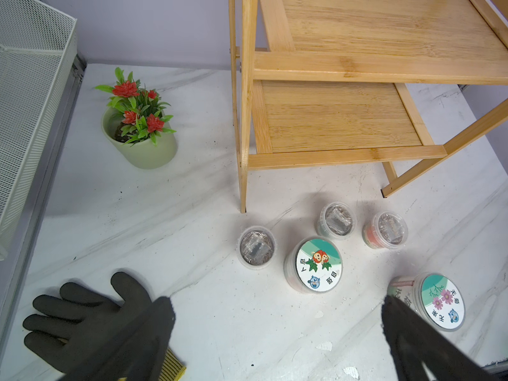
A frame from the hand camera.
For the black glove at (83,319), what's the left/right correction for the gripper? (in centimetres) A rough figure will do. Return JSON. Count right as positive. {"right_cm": -30}
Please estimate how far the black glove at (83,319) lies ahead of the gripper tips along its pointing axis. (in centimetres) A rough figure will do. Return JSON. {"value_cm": 14}
